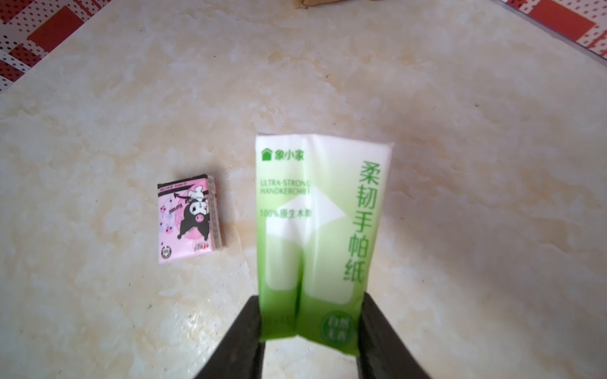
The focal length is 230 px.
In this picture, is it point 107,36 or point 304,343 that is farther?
point 107,36

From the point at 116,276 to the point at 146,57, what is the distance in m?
0.256

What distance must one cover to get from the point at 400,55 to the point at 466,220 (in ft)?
0.655

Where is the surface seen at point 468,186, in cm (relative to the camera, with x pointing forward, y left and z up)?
(24.1, -17.7, 0.3)

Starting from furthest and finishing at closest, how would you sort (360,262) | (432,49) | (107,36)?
(107,36), (432,49), (360,262)

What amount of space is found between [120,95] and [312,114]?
9.69 inches

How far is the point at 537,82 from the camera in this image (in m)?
0.265

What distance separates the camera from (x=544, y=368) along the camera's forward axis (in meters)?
0.202

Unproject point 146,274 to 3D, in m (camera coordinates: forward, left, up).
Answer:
(0.238, 0.162, -0.081)

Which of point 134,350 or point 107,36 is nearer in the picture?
point 134,350

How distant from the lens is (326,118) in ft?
0.876

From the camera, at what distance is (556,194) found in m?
0.234

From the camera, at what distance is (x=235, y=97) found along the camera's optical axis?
0.279m

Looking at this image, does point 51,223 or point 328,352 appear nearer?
point 328,352

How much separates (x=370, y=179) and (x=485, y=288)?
0.217 metres

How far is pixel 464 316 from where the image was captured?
0.214 meters

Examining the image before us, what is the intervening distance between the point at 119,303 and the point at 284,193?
251mm

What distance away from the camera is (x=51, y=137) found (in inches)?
11.01

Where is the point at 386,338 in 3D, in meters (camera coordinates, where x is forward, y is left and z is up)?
(0.072, -0.026, -0.044)

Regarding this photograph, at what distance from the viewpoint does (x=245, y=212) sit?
0.810 feet

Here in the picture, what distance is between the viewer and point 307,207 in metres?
0.090

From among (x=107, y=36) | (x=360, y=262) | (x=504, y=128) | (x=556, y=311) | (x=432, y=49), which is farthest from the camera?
(x=107, y=36)

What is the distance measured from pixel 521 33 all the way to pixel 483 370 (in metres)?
0.366
